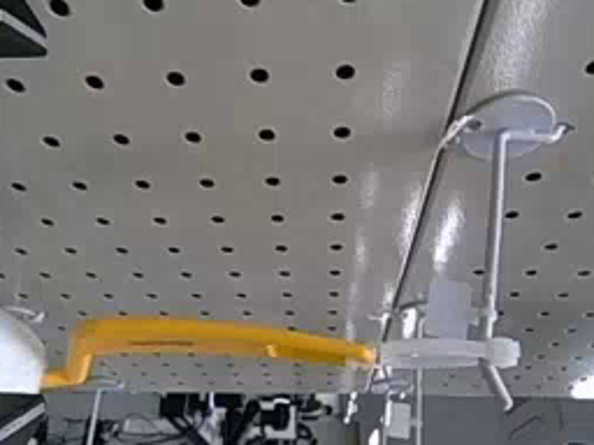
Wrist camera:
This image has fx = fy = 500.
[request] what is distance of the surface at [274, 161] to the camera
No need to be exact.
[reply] About 8 in
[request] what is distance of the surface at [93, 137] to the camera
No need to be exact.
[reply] About 8 in
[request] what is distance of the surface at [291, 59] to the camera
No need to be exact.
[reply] About 7 in
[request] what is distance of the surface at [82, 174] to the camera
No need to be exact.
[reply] About 9 in
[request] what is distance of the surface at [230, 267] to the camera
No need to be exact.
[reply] About 11 in
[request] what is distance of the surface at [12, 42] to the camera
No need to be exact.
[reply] About 6 in
